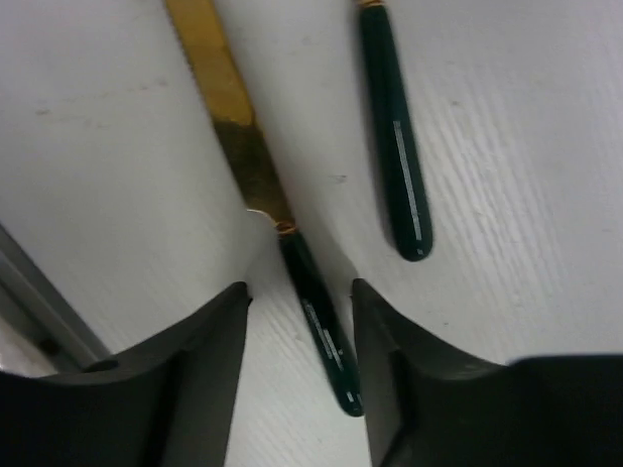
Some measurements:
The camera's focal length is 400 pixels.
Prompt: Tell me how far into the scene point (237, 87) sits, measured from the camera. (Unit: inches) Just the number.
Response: 5.0

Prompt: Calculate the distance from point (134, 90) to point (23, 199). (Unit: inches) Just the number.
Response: 2.3

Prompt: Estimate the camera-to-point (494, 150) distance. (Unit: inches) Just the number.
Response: 5.3

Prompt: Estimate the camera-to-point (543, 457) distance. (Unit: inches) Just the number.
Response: 1.2

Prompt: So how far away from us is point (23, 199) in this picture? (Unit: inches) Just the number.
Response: 5.6

